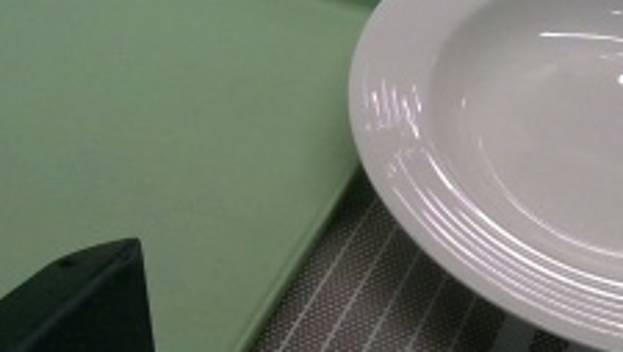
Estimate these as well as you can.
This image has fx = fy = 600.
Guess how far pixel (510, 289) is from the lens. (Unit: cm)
17.2 centimeters
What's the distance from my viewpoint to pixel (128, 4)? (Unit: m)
0.320 meters
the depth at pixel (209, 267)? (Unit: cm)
22.2 centimeters
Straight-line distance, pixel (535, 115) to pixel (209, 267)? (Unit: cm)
14.3 centimeters
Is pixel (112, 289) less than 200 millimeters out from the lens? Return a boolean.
True
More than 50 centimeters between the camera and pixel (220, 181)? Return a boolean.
False
